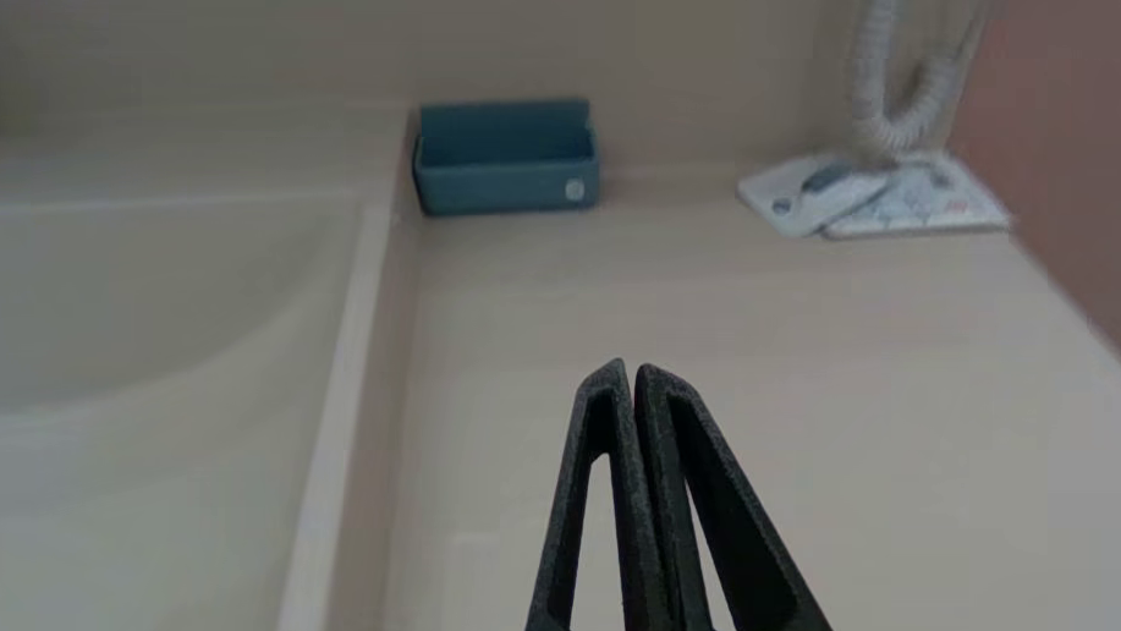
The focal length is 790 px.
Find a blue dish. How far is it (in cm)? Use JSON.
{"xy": [506, 158], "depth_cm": 52.6}
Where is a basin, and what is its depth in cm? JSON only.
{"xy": [39, 470], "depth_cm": 43.1}
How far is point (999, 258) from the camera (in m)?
0.475
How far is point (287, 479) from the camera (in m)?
0.389
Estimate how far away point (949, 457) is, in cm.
37.0
